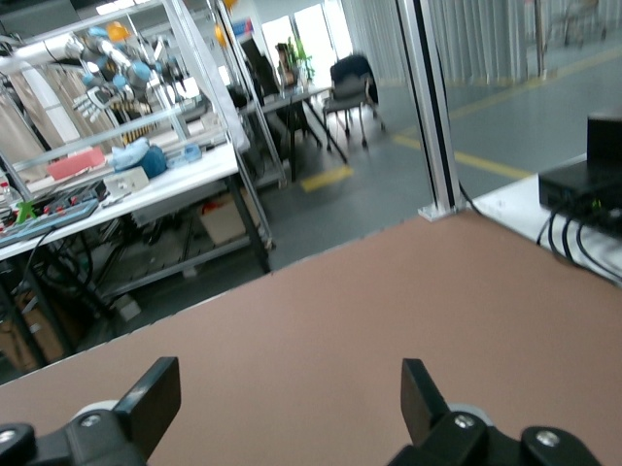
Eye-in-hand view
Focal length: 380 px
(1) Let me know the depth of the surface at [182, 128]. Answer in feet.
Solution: 7.6
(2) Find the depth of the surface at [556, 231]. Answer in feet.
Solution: 1.7
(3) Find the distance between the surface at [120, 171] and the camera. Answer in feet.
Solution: 6.3
